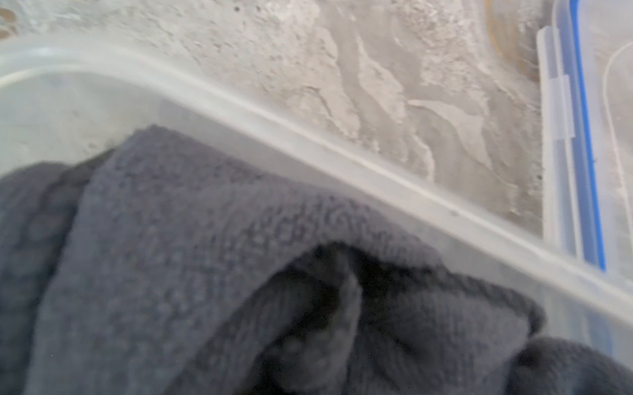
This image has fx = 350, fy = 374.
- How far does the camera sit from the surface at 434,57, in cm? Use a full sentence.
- The surface at 434,57 has a depth from the camera of 12.6 centimeters.
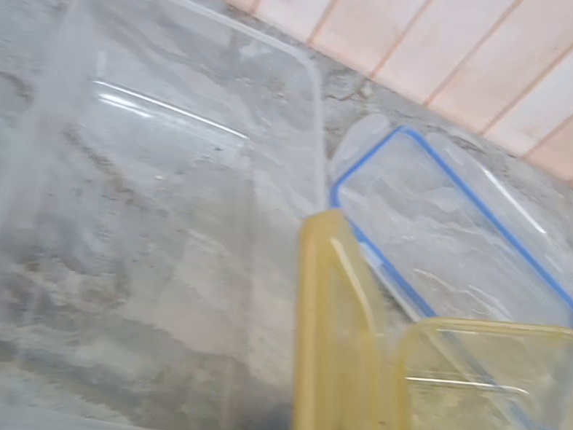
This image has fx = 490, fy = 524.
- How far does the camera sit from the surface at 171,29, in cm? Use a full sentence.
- The surface at 171,29 has a depth from the camera of 39.2 centimeters.
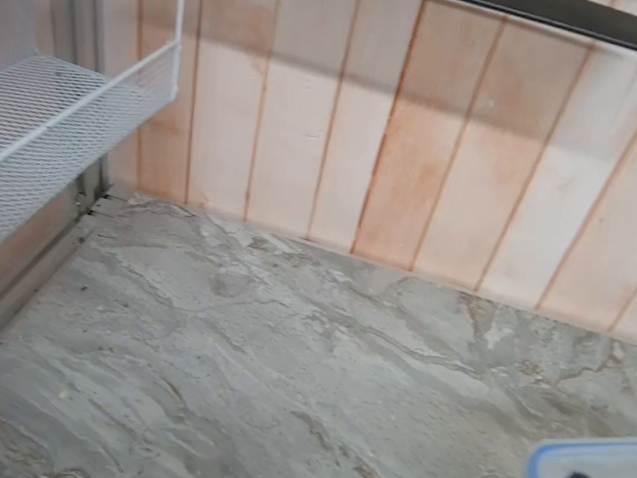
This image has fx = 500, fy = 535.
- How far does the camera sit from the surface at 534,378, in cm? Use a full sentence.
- The surface at 534,378 has a depth from the camera of 42.3 centimeters.
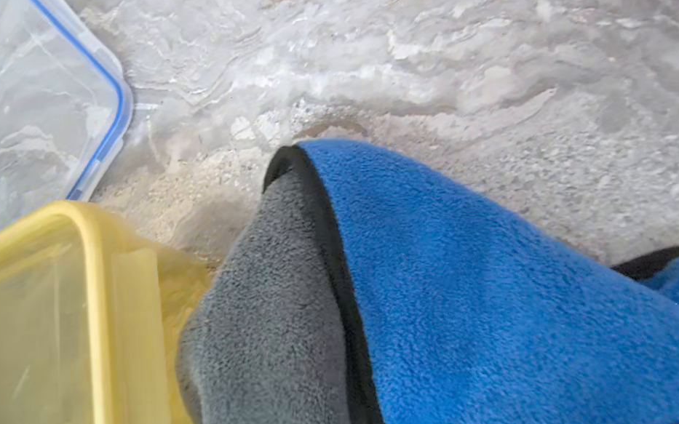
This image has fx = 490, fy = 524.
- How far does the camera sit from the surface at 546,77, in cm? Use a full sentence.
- The surface at 546,77 has a depth from the camera of 20.5 centimeters.
